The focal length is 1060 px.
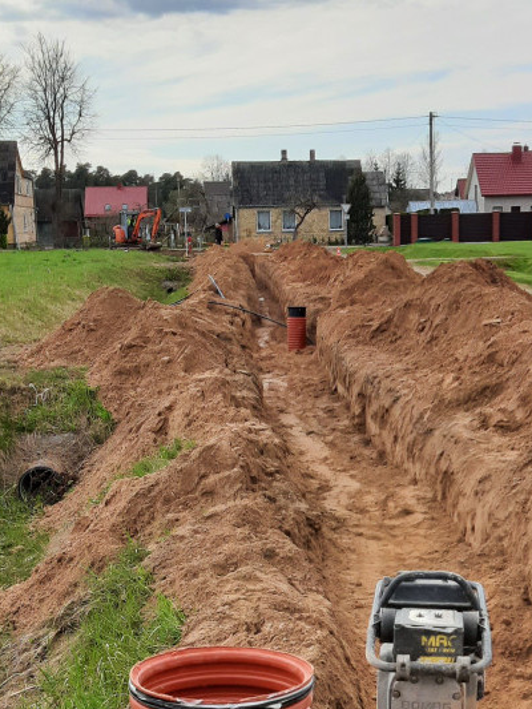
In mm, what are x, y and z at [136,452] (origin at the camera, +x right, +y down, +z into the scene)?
(-1298, 1000, 10827)

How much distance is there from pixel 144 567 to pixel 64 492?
17.1 ft

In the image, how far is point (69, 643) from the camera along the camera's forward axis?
261 inches

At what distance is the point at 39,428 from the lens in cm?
1333

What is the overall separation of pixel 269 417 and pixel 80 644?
7625 millimetres

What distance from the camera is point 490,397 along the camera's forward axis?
1075cm

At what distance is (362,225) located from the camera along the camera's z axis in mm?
59405

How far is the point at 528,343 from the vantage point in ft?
36.3

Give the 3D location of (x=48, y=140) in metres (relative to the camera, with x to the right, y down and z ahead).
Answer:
(-14.32, -13.89, 75.95)

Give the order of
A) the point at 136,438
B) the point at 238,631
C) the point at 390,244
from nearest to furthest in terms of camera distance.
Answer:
the point at 238,631 → the point at 136,438 → the point at 390,244

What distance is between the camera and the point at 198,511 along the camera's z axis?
794cm

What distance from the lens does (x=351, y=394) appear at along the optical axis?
14.9 meters

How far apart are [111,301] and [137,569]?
44.2 feet

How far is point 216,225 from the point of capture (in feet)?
217

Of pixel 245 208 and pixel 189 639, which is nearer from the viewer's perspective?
pixel 189 639

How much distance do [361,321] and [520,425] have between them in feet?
26.4

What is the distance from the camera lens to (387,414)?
12.5m

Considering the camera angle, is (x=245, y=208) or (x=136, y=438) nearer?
(x=136, y=438)

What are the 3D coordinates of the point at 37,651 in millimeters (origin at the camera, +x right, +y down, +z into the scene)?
(-1528, 1977, 7041)

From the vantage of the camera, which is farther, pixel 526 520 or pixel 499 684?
pixel 526 520

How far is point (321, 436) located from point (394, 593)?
957cm

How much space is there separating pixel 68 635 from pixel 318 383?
10.9 m

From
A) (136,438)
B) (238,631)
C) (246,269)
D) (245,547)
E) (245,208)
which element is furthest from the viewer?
(245,208)
